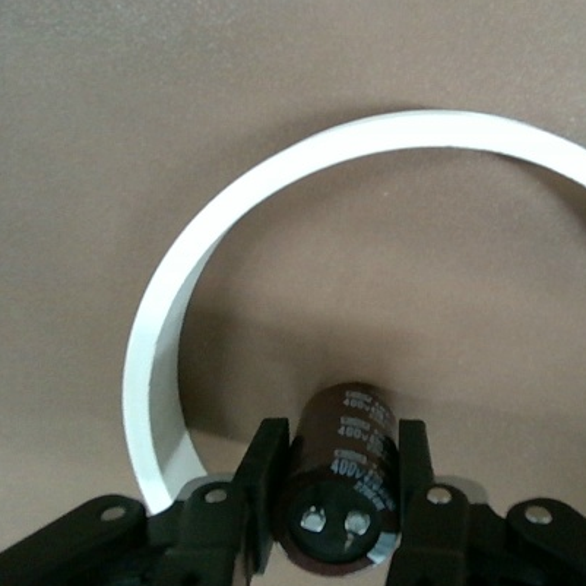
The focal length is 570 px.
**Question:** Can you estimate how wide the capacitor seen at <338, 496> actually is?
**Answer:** ~2.6 centimeters

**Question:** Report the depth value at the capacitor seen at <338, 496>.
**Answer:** ~12.7 centimeters

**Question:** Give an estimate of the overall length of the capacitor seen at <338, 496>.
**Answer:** ~5.0 centimeters

